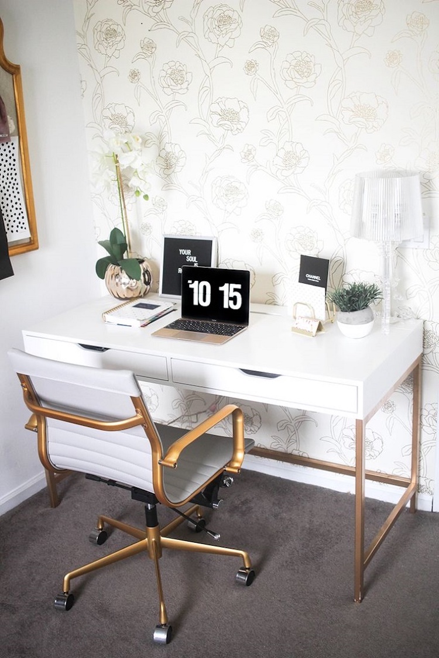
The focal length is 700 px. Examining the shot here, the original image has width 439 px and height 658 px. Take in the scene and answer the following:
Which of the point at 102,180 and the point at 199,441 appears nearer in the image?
the point at 199,441

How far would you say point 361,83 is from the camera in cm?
231

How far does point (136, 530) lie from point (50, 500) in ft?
1.78

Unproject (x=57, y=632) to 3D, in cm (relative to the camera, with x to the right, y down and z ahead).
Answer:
(-48, 91, 209)

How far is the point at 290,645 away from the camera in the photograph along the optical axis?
199cm

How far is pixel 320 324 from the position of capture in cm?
235

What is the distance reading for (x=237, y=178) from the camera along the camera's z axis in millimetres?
2633

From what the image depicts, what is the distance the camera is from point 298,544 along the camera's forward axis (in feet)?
8.00

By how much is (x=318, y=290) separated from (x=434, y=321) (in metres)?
0.42

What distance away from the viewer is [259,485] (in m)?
2.83

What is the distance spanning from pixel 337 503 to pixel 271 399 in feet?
2.48

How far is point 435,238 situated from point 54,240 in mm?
1490

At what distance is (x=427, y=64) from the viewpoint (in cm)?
219

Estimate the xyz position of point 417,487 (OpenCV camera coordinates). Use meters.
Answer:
(0.74, 0.59, 2.60)

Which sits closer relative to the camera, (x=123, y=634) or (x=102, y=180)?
(x=123, y=634)

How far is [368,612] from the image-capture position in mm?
2105

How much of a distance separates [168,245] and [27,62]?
0.86 metres

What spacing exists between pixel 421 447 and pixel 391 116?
1183 mm

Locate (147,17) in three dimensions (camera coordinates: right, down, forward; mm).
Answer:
(-271, -1178, 2643)

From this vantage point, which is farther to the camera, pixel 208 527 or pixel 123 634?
pixel 208 527

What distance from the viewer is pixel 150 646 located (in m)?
2.02
